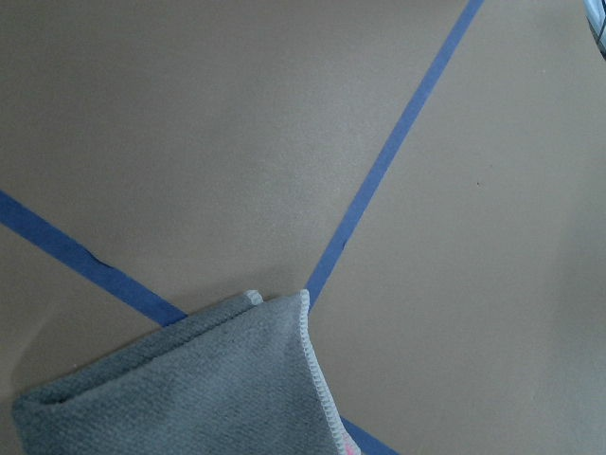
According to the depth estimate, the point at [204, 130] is 21 centimeters from the camera.
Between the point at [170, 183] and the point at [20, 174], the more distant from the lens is the point at [170, 183].
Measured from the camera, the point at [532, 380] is 33 centimeters away.
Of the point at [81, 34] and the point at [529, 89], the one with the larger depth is the point at [529, 89].
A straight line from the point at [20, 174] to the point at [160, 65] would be 8 centimeters long.
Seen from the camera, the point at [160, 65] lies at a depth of 21 centimeters.
